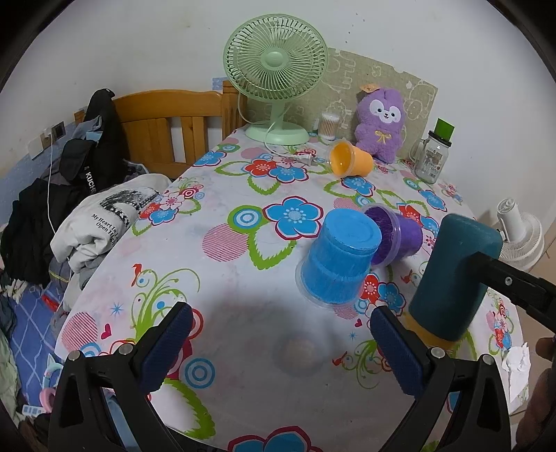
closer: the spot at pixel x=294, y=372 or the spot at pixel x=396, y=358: the spot at pixel x=396, y=358
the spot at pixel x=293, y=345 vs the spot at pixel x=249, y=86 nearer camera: the spot at pixel x=293, y=345
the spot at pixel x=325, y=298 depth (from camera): 20 centimetres
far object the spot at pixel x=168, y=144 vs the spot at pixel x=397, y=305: the spot at pixel x=168, y=144
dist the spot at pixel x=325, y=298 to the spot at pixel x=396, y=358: 12 centimetres
